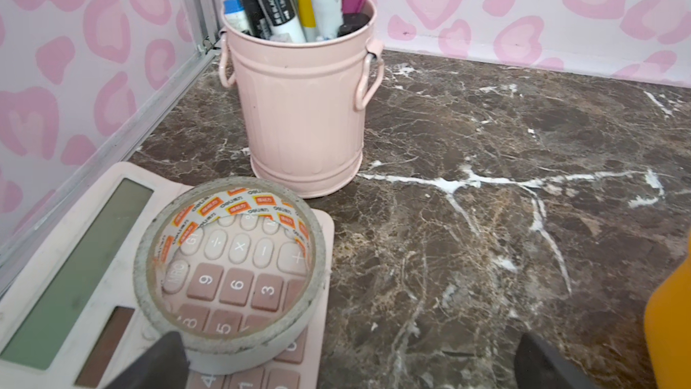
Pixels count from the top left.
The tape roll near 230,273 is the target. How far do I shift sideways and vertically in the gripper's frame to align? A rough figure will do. left 0.07 m and down 0.05 m
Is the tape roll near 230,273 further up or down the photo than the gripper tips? up
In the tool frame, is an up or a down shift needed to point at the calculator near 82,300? down
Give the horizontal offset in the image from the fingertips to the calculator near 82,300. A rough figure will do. left 0.13 m
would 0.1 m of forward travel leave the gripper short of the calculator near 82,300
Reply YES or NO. NO
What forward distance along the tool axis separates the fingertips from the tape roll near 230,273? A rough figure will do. 0.08 m
